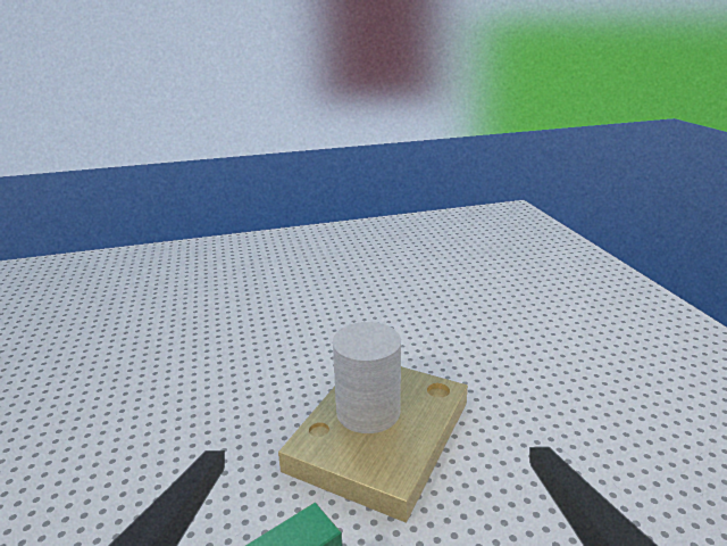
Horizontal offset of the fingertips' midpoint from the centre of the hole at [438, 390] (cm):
25 cm
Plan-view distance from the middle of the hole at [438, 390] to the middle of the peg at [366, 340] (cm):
6 cm
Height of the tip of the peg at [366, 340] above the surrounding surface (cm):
7 cm
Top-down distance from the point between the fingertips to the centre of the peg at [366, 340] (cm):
22 cm
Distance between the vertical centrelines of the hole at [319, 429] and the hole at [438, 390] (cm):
11 cm
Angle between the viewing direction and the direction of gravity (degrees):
63 degrees
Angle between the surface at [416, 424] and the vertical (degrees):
90 degrees
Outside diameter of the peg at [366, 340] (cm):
5 cm
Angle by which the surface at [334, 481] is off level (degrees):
90 degrees
